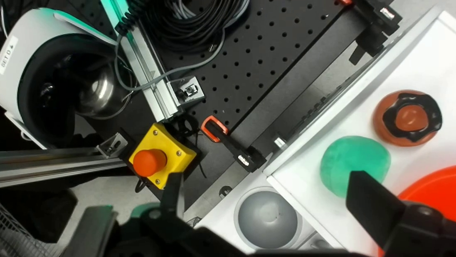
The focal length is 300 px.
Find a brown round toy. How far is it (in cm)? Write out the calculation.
Location: (407, 115)
Edges: (407, 90), (407, 146)
Span in pixels = 146 - 90 = 56 px
Physical span ≈ 5.7 cm
Depth = focal length × physical span / span in pixels = 300 × 5.7 / 56 = 30.5 cm
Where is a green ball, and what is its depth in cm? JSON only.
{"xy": [355, 153], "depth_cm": 29.4}
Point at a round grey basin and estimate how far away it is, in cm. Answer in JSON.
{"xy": [267, 218], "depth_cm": 78.6}
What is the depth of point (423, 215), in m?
0.12
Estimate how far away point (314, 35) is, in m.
0.44
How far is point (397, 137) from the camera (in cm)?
31.0
